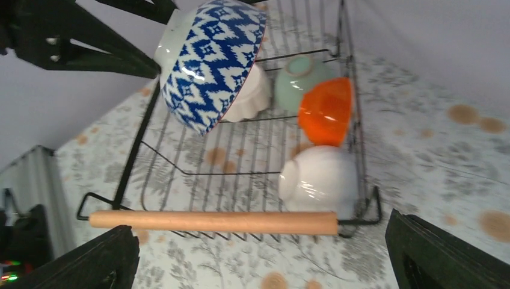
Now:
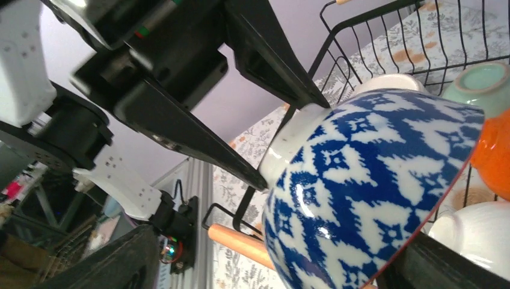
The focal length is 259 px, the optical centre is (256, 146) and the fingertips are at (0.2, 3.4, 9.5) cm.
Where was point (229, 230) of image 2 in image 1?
[116, 211]
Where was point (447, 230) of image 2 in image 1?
[291, 170]
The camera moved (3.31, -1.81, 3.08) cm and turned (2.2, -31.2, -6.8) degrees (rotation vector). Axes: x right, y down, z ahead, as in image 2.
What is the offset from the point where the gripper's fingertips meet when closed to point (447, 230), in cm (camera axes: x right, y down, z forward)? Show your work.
Match in image 1: (291, 170)
Lens distortion: small
Corrected for the turn = (291, 170) rotated by (-2.2, 31.2, 6.8) degrees = (460, 203)
Disparity in y = 203 − 230 = -27 px
Pixels from centre = 203 − 146 = 57 px
Depth = (focal length × move down − pixels from centre × move ahead) / disparity = (259 × (-1.81) − 57 × 3.08) / (-27) = (-468.79 − 175.56) / (-27) = -644.35 / (-27) = 23.9 cm
Right of the camera ≈ 17.9 cm
Down from the camera ≈ 7.9 cm
From the fingertips = (right, down, depth) − fingertips = (17.9, 7.9, 23.9) − (0.2, 3.4, 9.5) = (17.7, 4.5, 14.4) cm
Between the fingers? no
